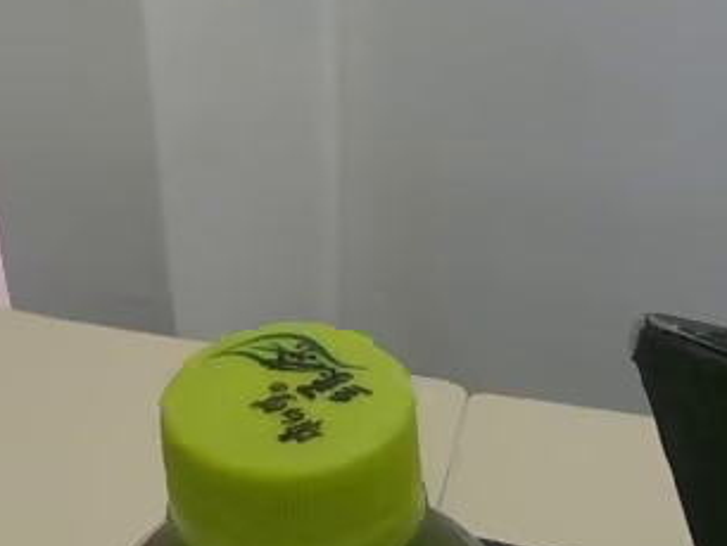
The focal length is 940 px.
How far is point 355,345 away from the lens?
0.12 metres

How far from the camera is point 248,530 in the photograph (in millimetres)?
98

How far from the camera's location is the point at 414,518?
0.11 m

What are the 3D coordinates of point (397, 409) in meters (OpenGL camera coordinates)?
(0.004, -0.015, -0.106)

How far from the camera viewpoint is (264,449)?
0.323 ft

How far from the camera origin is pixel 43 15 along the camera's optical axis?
0.78m

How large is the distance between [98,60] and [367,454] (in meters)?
0.76

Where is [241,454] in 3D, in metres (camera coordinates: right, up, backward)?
(-0.013, -0.019, -0.098)

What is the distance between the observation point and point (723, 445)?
9.1 cm

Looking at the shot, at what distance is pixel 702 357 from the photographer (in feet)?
0.31

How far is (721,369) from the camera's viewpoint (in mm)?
91

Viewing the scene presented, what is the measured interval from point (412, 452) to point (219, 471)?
0.90 inches
